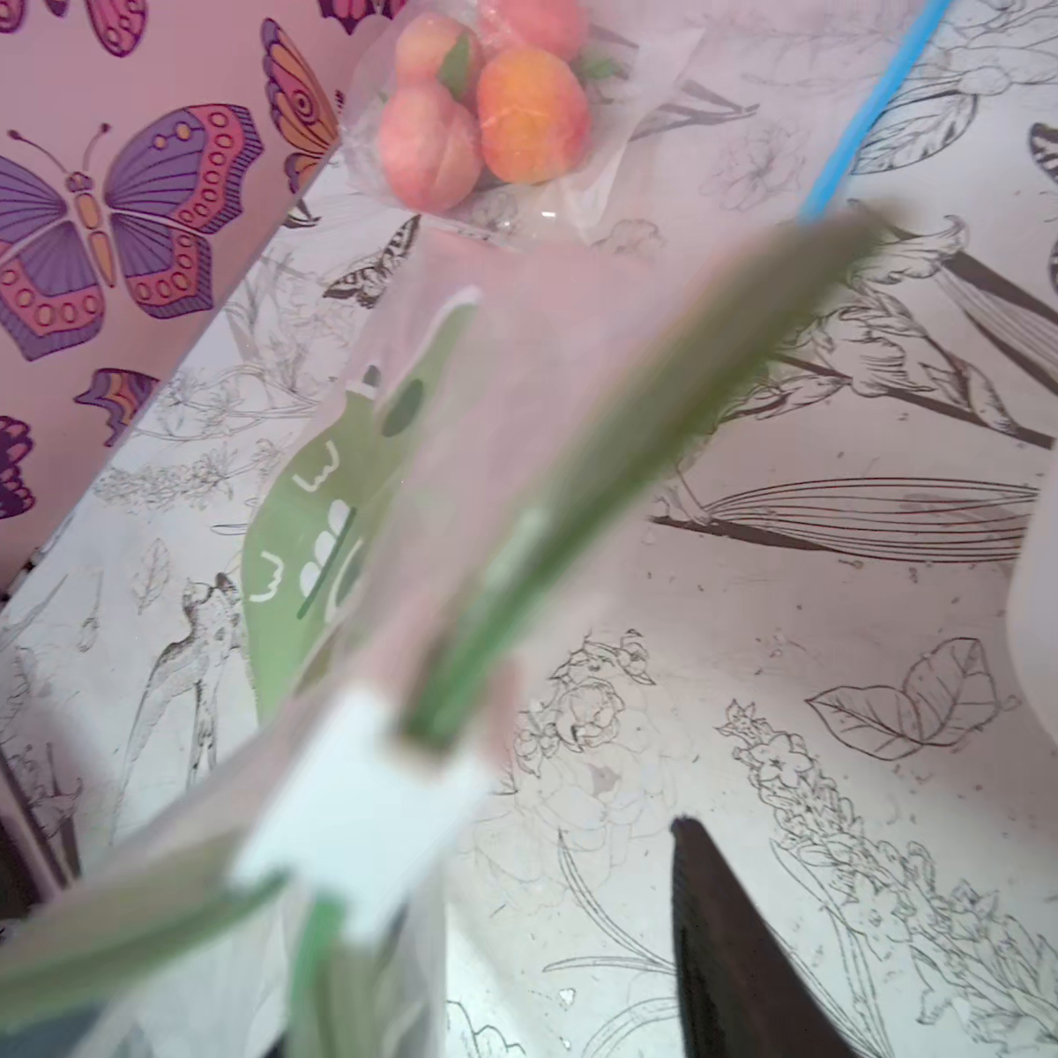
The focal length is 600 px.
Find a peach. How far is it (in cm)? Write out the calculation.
Position in the image: (532, 104)
Edges: (479, 120), (588, 109)
Apparent size = sqrt((588 - 479)^2 + (120 - 109)^2) = 110 px
Real size ≈ 6.6 cm
Distance = focal length * real size / apparent size = 600 * 6.6 / 110 = 36.0 cm
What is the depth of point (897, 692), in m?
0.232
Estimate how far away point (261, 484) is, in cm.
39.8
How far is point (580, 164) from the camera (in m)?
0.390
